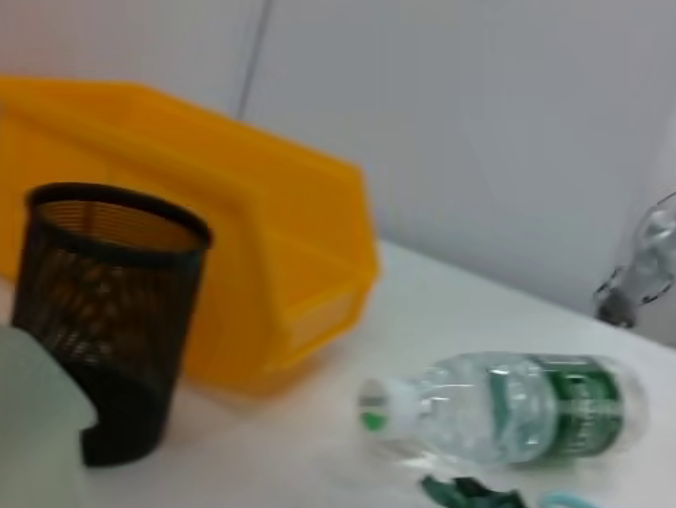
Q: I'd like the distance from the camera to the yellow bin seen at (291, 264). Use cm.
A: about 52.8 centimeters
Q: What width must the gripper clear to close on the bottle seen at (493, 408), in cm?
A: about 5.9 centimeters
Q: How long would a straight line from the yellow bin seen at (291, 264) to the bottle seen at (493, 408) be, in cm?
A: about 16.4 centimeters
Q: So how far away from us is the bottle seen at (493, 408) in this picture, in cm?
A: about 42.3 centimeters
